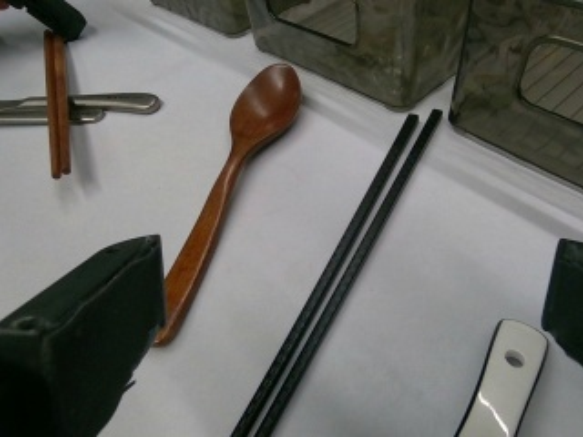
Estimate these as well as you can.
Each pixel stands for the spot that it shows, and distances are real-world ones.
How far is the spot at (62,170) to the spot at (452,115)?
227mm.
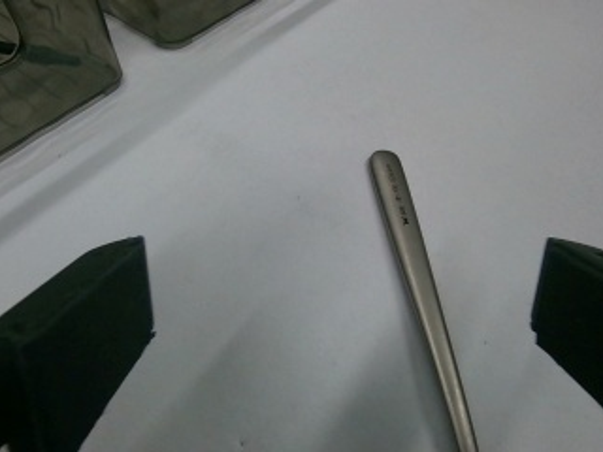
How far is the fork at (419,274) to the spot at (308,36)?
142mm.
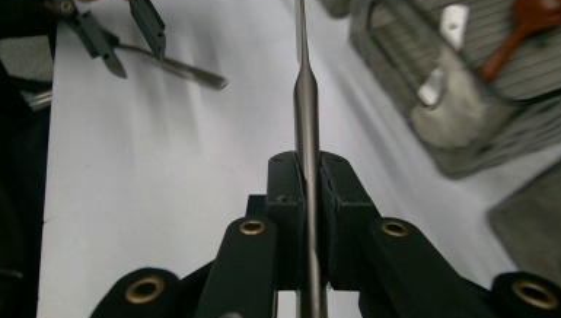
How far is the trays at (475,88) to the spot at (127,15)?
333mm.
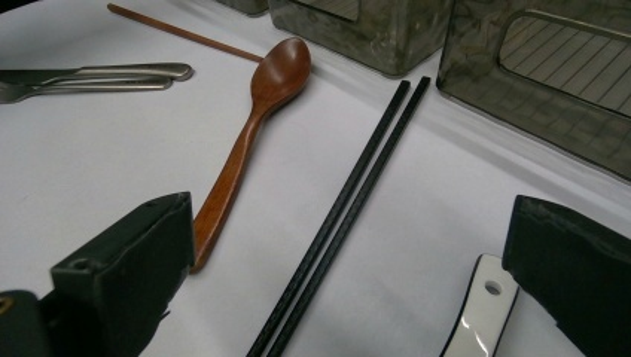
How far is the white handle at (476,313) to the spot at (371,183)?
77mm.
